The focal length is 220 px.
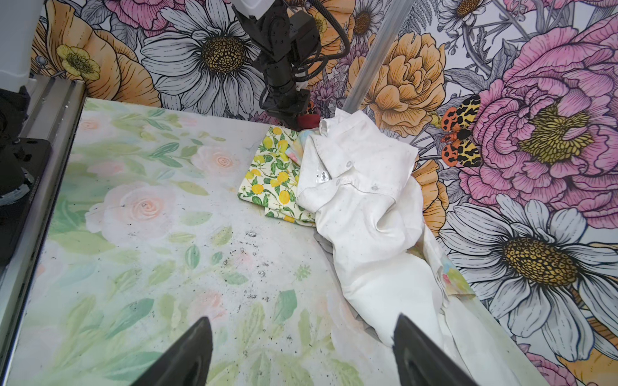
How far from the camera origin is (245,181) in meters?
0.398

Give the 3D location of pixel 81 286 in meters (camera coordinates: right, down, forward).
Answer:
(-0.247, 0.084, 0.240)

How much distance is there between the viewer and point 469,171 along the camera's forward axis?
0.516 metres

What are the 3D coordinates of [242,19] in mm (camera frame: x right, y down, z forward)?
(-93, -264, 330)

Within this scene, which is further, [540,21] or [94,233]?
[540,21]

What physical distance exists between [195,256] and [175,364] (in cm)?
27.0

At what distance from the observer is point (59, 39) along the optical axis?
16.05 inches

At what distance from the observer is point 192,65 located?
520mm

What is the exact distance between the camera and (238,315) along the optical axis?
0.279m

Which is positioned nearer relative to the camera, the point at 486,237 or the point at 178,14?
the point at 178,14

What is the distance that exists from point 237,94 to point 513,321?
83.5cm

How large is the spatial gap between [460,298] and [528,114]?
369 mm

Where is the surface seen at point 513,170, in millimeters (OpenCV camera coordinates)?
(440, -67, 451)

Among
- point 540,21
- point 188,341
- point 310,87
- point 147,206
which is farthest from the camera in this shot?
point 310,87

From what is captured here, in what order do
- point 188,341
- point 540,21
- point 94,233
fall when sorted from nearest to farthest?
point 188,341, point 94,233, point 540,21

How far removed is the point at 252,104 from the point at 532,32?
0.640 meters

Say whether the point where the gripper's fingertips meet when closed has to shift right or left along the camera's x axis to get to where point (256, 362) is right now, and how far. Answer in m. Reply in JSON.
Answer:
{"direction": "left", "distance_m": 0.054}

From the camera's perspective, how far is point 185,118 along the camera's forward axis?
0.513 meters

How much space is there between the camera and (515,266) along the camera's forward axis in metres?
0.452

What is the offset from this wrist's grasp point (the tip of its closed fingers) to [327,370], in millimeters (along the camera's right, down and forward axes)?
(33, 147, 181)

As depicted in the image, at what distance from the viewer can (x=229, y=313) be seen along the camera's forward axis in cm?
27.6

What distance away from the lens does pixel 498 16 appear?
461mm

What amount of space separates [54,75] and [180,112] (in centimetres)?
22.6

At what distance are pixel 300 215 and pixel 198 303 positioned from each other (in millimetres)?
208

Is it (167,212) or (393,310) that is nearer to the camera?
(393,310)

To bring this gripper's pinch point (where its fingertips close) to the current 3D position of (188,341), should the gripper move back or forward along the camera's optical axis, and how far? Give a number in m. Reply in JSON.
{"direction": "back", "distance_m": 0.020}

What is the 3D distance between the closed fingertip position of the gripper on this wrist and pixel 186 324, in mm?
223
